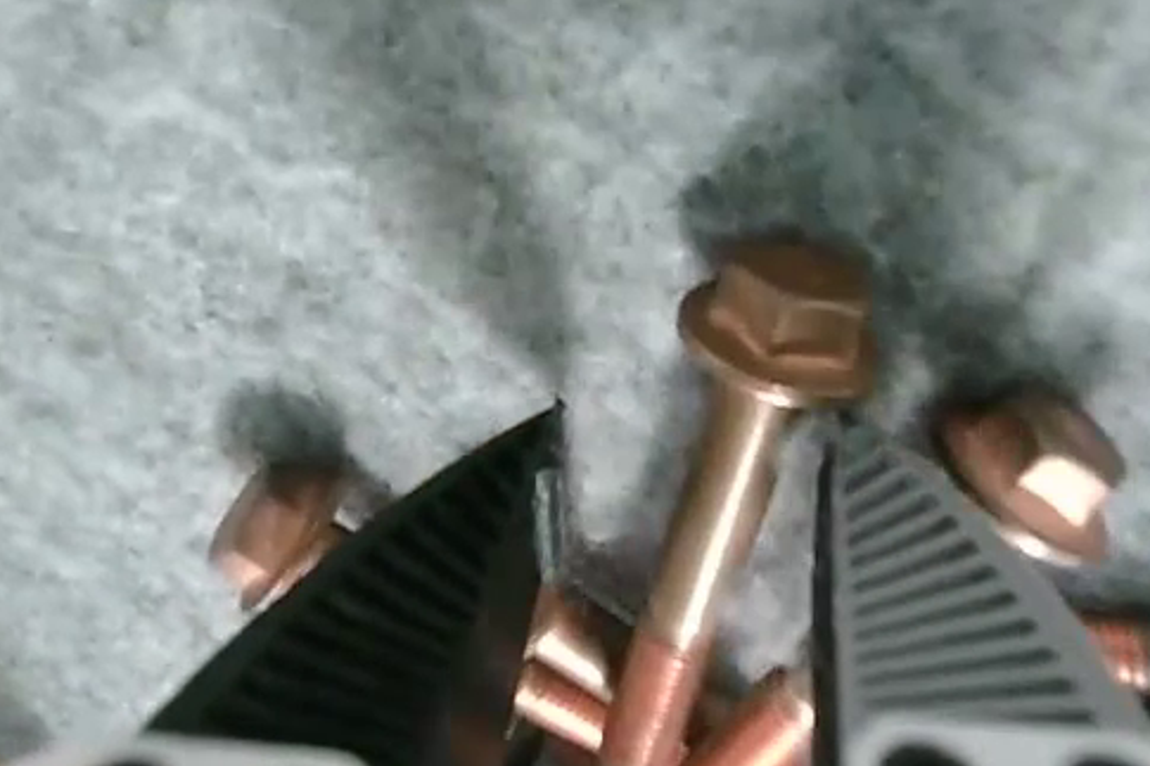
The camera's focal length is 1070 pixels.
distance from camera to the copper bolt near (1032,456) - 4.1 in
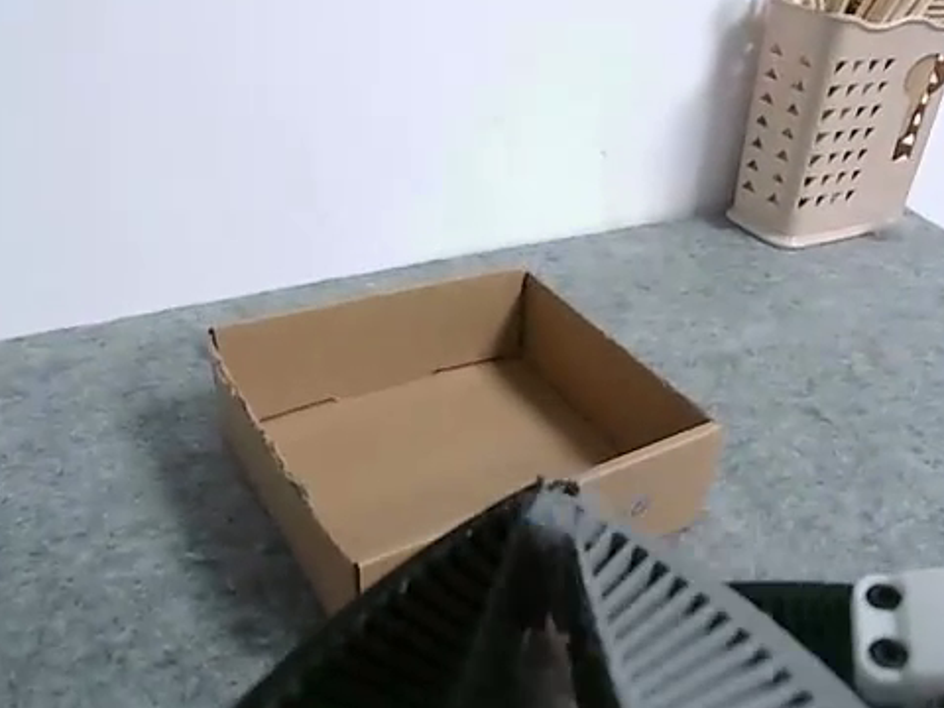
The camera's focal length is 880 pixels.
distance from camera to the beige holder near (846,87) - 22.1 in
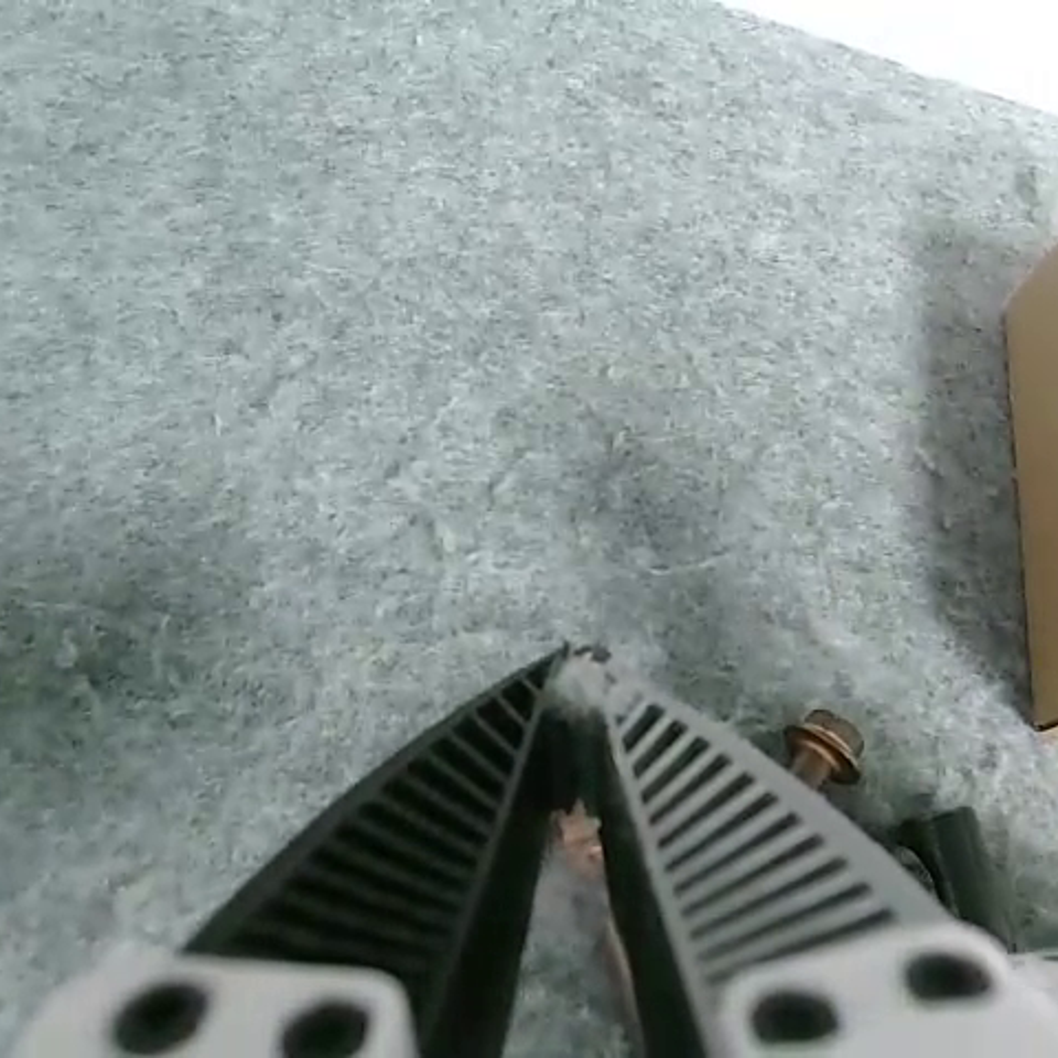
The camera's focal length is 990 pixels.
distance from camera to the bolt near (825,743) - 9.1 in
